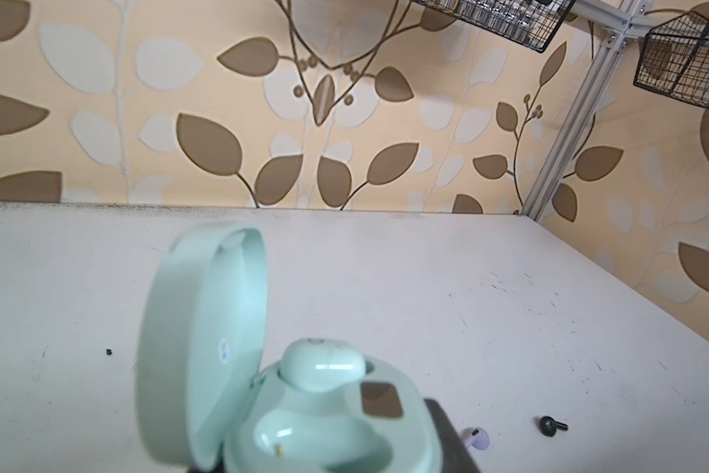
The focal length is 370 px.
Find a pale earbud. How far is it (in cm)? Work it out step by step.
Position in the image: (321, 365)
Endpoints: (279, 365), (365, 365)
Size in the image = 365 − 279 = 86 px
Real size ≈ 2.0 cm
Depth = focal length × real size / size in the image = 370 × 2.0 / 86 = 8.6 cm
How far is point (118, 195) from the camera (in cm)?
54.5
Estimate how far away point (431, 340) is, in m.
0.44
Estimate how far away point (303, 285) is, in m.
0.47
